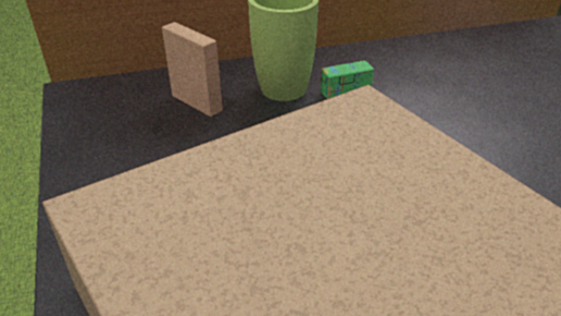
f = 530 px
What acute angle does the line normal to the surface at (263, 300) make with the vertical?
~0°
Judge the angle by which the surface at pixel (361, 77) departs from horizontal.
~90°
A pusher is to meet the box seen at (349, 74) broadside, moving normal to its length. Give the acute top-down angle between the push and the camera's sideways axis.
~70°
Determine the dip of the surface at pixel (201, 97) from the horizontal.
~90°
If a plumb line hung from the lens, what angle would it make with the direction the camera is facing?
~53°
